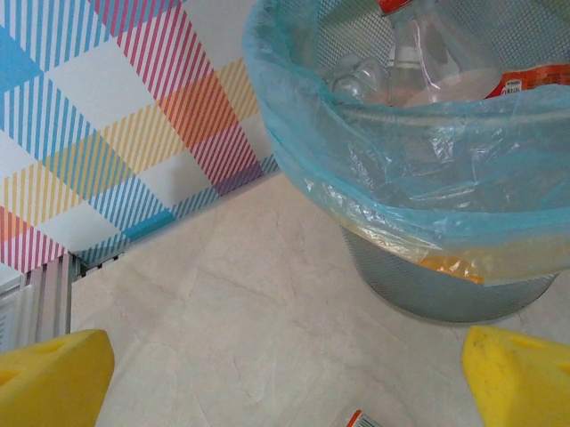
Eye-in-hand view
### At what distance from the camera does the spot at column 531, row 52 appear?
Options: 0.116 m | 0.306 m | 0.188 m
0.306 m

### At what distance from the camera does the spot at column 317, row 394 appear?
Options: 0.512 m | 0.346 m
0.346 m

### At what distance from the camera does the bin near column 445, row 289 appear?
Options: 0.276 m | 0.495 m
0.276 m

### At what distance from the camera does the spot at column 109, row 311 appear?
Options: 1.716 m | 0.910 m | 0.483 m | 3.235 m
0.483 m

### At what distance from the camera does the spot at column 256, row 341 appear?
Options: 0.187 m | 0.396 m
0.396 m

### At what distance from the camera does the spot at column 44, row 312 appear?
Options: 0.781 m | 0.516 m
0.516 m

